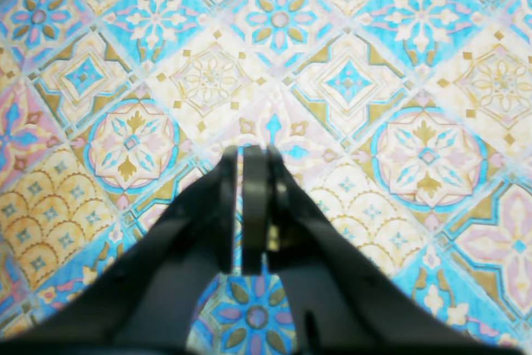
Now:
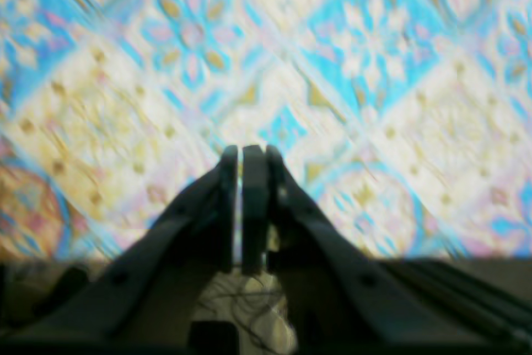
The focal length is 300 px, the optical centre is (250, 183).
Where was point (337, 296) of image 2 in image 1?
on the gripper
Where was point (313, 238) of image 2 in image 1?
on the gripper
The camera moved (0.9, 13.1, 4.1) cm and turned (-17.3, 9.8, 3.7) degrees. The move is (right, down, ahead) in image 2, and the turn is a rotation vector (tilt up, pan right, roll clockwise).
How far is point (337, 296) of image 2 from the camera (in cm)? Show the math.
In image 1: it moves with the camera, so can't triangulate
Depth by eye: about 6.3 cm
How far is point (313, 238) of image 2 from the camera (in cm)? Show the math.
In image 1: it moves with the camera, so can't triangulate
Depth by eye: about 7.5 cm
